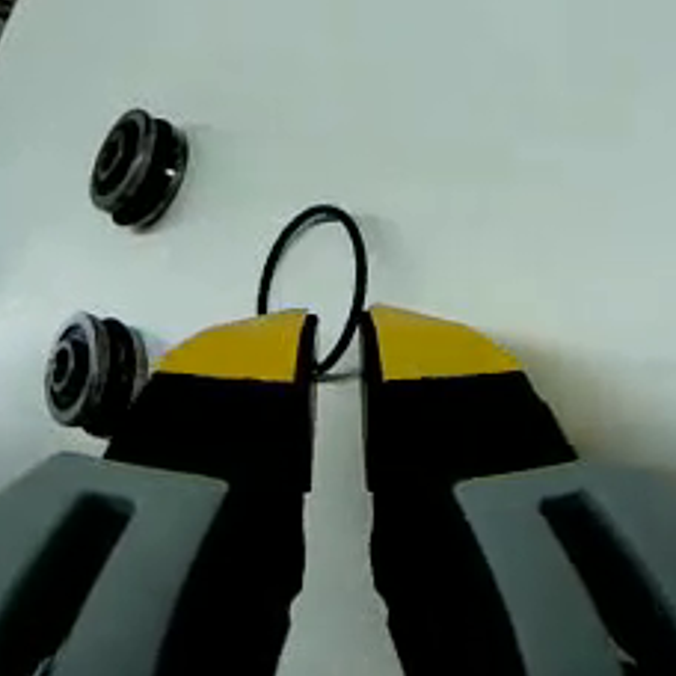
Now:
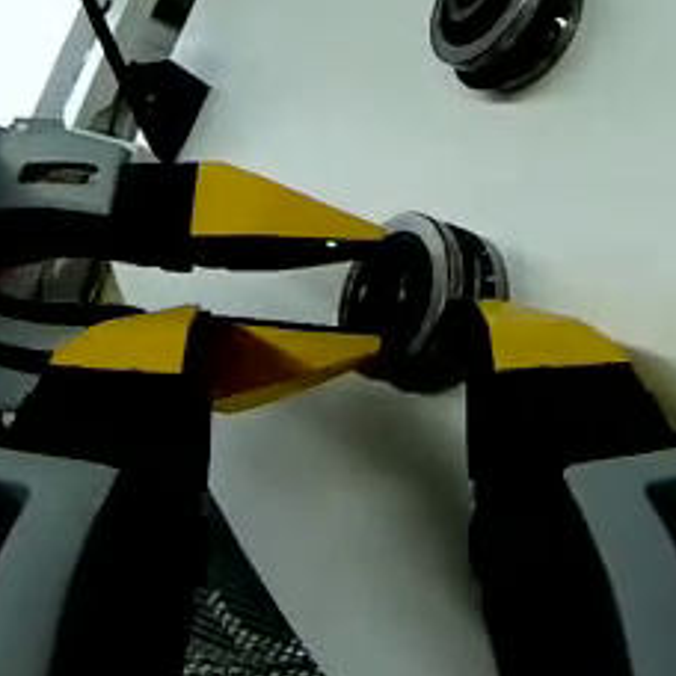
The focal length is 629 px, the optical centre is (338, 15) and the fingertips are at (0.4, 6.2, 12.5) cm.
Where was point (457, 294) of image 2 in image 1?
[102, 360]
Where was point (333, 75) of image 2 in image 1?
[46, 221]
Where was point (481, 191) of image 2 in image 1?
[125, 295]
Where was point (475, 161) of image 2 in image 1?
[119, 276]
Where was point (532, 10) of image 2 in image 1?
[145, 167]
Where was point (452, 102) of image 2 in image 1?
[106, 235]
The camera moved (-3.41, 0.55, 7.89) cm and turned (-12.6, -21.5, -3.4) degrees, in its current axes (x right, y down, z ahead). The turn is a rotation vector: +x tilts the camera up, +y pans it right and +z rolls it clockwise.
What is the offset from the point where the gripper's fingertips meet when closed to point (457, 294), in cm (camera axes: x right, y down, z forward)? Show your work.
In image 1: (102, 360)
Lens distortion: too large to triangulate
Estimated depth ≈ 12.2 cm
Right of the camera ≈ 2.5 cm
Down from the camera ≈ 5.9 cm
Offset = (right, down, depth) - fingertips = (2.5, 5.9, 12.2) - (0.4, 6.2, 12.5) = (2.1, -0.3, -0.3) cm
If I closed now, would that point be between the fingertips? maybe
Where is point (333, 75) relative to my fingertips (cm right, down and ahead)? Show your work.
In image 1: (46, 221)
Lens distortion: too large to triangulate
Estimated depth ≈ 26.8 cm
Right of the camera = (x - centre x) · depth / focal length = (333 - 338) · 26.8 / 629 = -0.2 cm
Down from the camera = (y - centre y) · depth / focal length = (75 - 15) · 26.8 / 629 = 2.6 cm
Offset = (right, down, depth) - fingertips = (-0.2, 2.6, 26.8) - (0.4, 6.2, 12.5) = (-0.6, -3.6, 14.3) cm
If I closed now, would that point be between the fingertips? no
